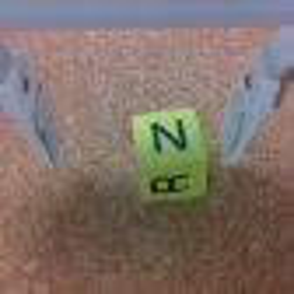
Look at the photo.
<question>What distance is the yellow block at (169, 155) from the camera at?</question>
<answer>17.0 centimeters</answer>
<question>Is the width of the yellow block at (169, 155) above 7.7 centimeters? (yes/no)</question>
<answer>no</answer>
